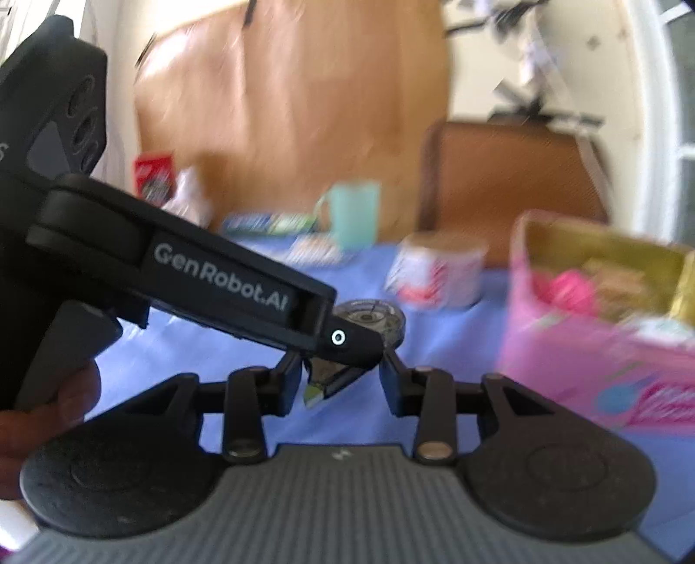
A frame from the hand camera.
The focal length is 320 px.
the surface at (449,214) camera depth	51.4 centimetres
line length the surface at (449,214) to the surface at (551,291)	31.4 centimetres
the surface at (592,115) compared to the surface at (551,291), nearer	the surface at (551,291)
viewer distance to the surface at (201,57)	55.4 centimetres
the surface at (262,68) depth (from camera)	53.9 centimetres
the surface at (510,100) observed depth	44.3 centimetres
measured distance the surface at (532,107) to the surface at (201,57)	68.5 centimetres
